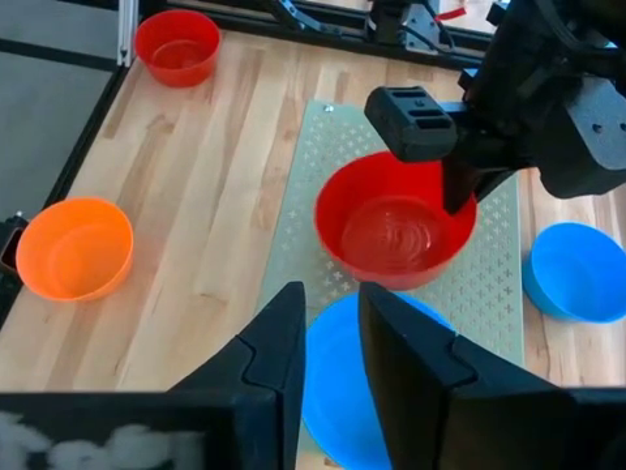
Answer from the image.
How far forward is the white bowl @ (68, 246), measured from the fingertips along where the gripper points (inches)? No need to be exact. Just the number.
not in the image
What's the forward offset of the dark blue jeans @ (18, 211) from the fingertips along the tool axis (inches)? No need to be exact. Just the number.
no dark blue jeans in view
